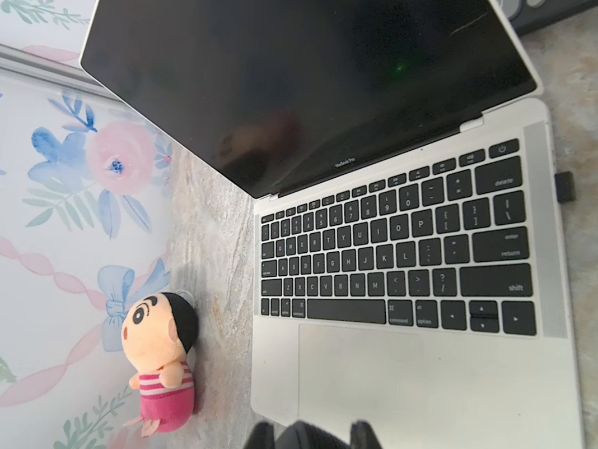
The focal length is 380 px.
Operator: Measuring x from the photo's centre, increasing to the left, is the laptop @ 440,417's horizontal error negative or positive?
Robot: Negative.
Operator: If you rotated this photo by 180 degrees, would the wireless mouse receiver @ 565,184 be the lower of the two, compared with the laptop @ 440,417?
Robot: Yes.
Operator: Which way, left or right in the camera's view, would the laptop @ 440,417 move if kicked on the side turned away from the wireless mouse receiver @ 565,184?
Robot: Right.
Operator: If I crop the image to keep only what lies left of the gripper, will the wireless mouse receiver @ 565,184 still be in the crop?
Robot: No.
